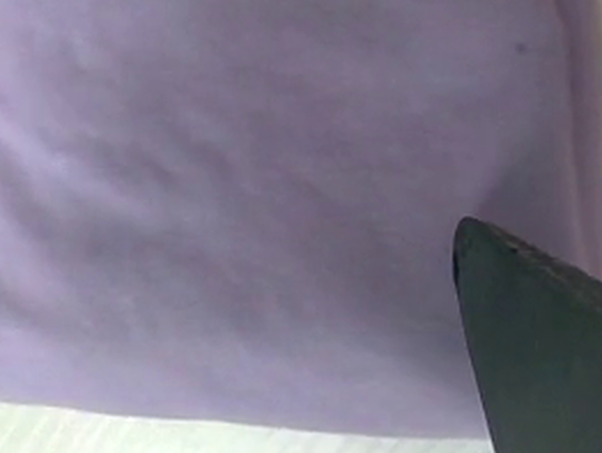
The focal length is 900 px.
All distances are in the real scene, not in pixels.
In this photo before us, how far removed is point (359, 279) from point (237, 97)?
0.042 metres

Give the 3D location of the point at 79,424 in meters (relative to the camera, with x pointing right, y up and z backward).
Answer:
(-0.057, -0.050, -0.230)

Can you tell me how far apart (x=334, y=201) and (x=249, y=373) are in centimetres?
4.4

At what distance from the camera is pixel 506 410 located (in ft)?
0.443

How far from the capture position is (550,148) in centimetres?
15.8

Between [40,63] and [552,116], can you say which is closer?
[552,116]

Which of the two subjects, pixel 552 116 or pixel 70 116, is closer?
pixel 552 116

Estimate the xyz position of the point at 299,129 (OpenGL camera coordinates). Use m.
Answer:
(-0.001, 0.019, -0.172)

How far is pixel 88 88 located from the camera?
0.611ft

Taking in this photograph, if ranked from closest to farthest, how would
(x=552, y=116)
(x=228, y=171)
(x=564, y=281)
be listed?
(x=564, y=281) → (x=552, y=116) → (x=228, y=171)

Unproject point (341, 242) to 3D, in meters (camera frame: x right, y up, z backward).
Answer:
(0.007, -0.003, -0.174)

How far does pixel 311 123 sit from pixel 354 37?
0.018 m

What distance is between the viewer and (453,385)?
0.581ft

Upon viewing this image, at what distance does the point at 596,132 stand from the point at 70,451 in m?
0.152

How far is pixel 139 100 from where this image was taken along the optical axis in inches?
7.17

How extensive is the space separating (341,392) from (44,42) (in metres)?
0.096

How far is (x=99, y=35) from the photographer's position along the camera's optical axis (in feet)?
0.599

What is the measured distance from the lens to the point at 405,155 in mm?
167

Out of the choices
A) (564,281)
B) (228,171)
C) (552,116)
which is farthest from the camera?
(228,171)

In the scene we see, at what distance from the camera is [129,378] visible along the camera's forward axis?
202 mm

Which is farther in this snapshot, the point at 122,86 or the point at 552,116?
the point at 122,86

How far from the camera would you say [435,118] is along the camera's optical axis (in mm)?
163
